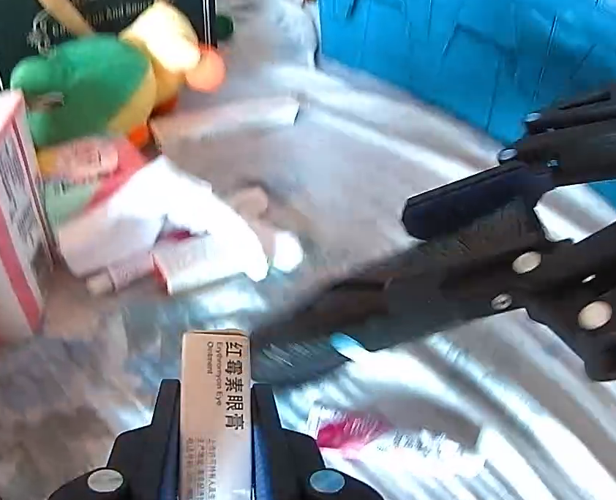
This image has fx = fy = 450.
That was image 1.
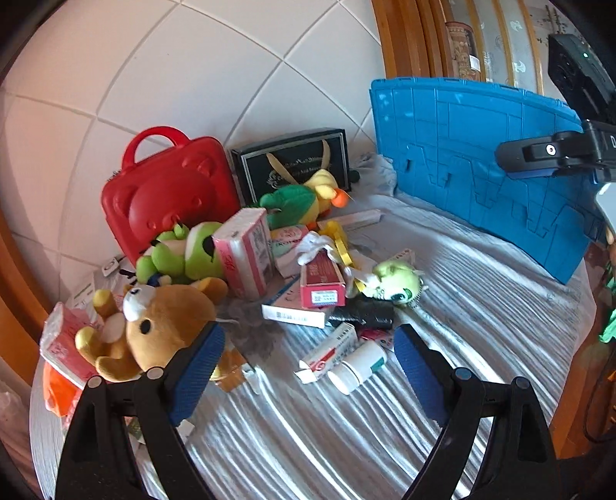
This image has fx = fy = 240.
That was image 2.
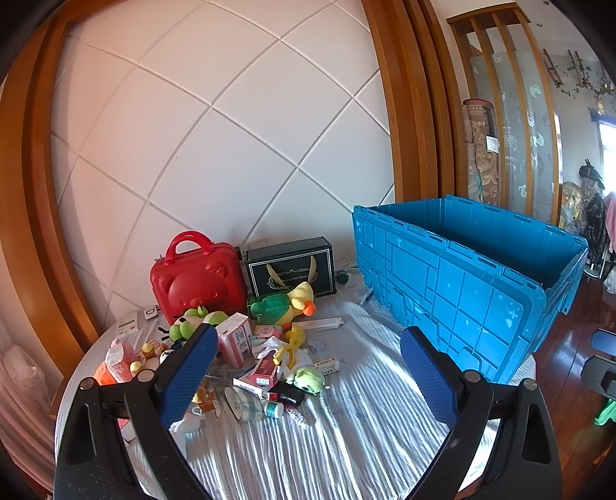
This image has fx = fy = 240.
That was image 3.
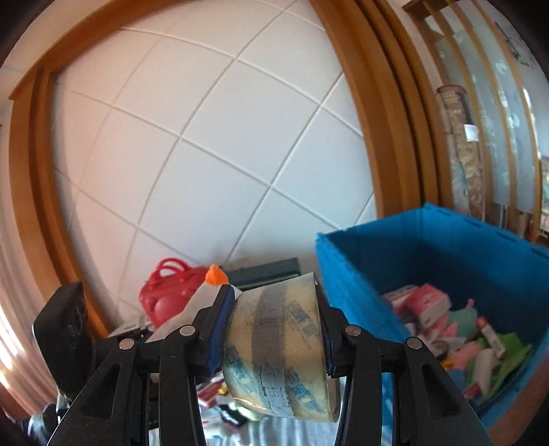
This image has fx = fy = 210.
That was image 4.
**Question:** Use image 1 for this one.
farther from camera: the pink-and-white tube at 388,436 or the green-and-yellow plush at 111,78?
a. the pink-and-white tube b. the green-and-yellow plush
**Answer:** b.

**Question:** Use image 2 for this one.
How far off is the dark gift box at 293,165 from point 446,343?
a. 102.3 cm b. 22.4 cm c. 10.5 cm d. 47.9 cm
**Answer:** d.

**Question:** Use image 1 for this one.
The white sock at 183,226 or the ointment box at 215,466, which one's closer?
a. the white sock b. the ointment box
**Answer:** b.

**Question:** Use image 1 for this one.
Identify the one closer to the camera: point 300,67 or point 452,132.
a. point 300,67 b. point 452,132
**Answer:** b.

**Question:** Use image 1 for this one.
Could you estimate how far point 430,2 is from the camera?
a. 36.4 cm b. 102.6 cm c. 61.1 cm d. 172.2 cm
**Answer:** a.

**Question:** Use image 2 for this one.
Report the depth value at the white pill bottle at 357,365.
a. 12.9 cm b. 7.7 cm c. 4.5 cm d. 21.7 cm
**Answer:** d.

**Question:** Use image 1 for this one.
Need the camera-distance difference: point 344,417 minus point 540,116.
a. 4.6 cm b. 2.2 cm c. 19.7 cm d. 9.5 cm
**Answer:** a.

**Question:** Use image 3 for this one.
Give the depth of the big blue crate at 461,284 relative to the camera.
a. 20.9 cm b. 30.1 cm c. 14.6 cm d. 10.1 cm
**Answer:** b.

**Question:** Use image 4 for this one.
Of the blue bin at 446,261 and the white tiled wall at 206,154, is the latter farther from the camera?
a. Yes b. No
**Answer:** a.

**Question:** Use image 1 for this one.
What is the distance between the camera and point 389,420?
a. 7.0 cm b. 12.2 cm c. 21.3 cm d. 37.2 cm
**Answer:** c.

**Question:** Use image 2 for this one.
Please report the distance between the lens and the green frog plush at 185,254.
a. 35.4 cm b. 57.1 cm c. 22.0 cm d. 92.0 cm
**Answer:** a.

